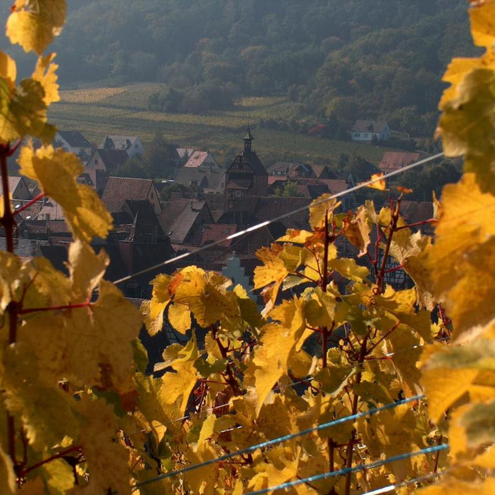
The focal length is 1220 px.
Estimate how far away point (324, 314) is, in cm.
466.8
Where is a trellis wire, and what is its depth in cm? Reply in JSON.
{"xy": [279, 217], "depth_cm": 460.6}
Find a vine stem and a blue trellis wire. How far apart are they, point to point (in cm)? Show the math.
Vine stem: pixel (324, 290), depth ≈ 470.8 cm
Blue trellis wire: pixel (281, 439), depth ≈ 462.0 cm
Gap across the image ≈ 58.8 cm
Depth gap = 470.8 − 462.0 = 8.8 cm
Straight-line distance = √(gap across the image² + depth gap²) = √(58.8² + 8.8²) = 59.5 cm
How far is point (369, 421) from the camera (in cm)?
473.8
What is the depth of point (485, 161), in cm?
435.1
